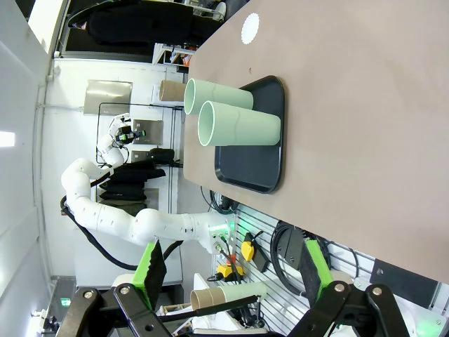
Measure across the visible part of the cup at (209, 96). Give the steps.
Real size ≈ 17.0 cm
Edge pixels: (184, 96), (252, 96)
Size in pixels = 252 − 184 = 68 px
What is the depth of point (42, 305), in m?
2.903
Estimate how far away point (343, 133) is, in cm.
37.2
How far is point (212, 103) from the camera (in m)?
0.445
